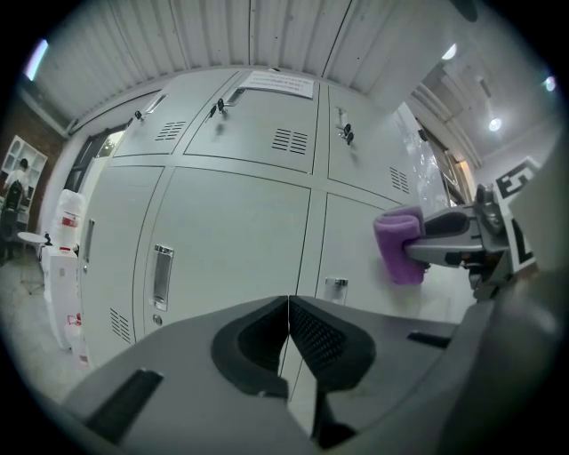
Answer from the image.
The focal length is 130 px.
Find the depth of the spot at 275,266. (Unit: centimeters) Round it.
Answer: 20 cm, roughly.
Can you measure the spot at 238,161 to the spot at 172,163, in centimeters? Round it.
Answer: Around 14 cm.
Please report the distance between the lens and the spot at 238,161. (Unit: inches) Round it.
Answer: Looks like 9 in.
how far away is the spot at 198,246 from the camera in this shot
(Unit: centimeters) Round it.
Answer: About 18 cm from the camera.
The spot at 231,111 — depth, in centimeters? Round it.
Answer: Maybe 24 cm.
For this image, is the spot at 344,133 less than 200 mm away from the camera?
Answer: Nope.
